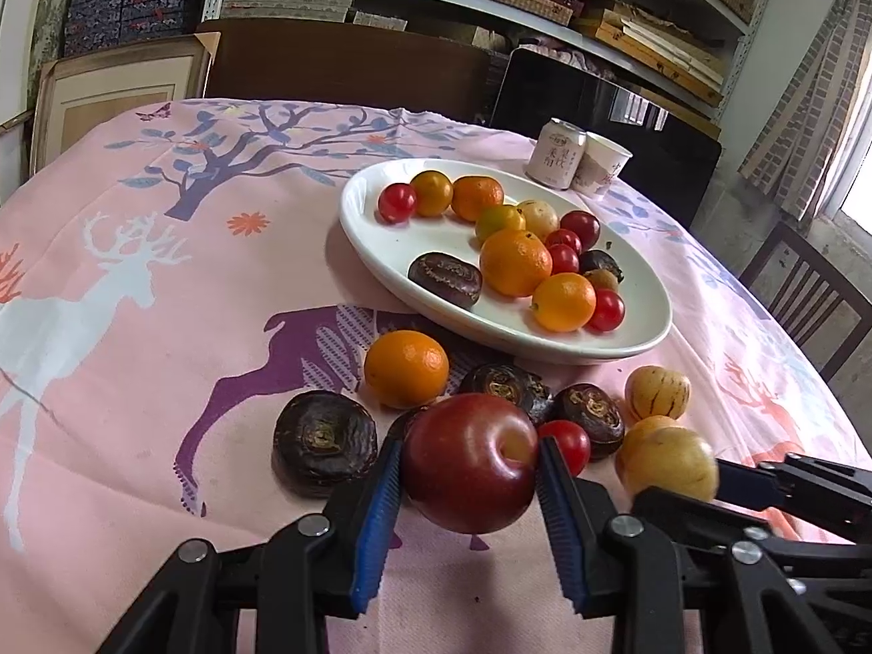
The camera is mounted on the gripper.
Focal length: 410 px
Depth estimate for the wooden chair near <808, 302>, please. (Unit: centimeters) 71.8 cm
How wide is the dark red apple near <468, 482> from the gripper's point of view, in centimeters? 3.7 cm
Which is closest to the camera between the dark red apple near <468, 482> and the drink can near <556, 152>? The dark red apple
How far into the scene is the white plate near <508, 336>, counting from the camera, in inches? 7.6 in
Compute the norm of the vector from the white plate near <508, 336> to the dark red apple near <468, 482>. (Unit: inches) 4.0 in
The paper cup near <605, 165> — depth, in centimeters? 50.5 cm
